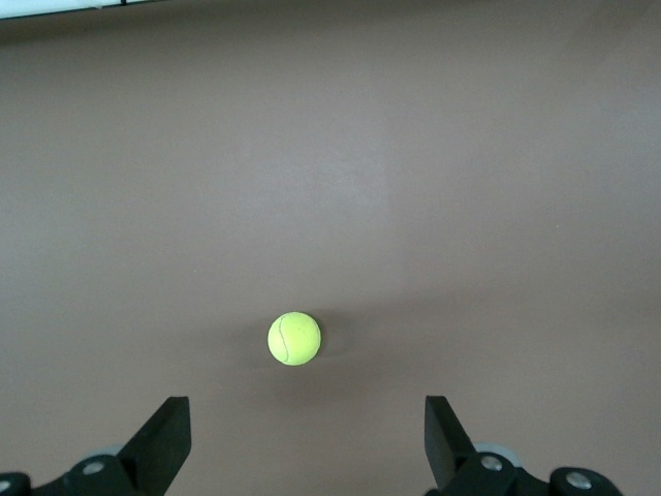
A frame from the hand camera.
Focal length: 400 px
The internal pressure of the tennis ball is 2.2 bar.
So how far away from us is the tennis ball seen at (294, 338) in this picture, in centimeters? 48.4
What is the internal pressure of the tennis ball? The internal pressure of the tennis ball is 2.2 bar.
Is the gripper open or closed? It is open.
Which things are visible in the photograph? The photograph shows a tennis ball on a plain greyish surface and two black gripper fingers.
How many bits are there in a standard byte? Eight bits.
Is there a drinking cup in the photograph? No, there is no drinking cup in the photograph.
